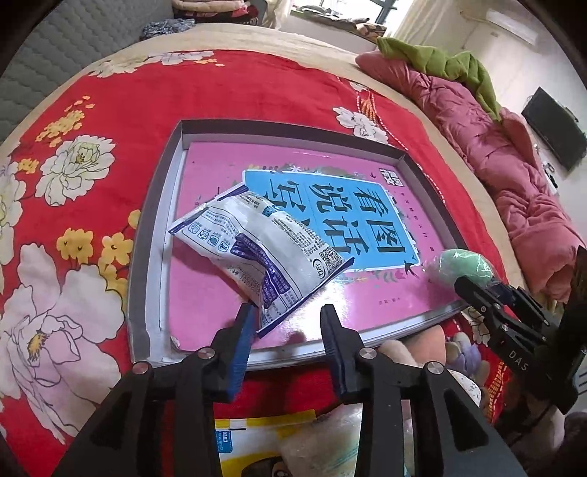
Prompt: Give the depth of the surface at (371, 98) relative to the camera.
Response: 0.441 m or so.

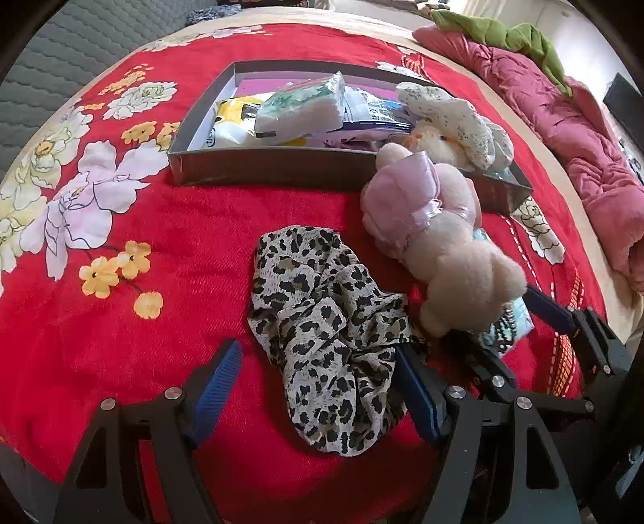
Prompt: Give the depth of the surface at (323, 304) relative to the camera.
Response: 0.106 m or so.

